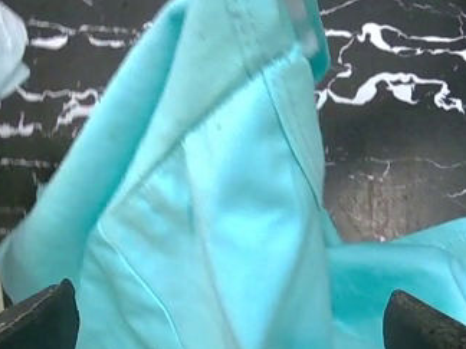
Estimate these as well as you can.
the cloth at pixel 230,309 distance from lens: 18.8 cm
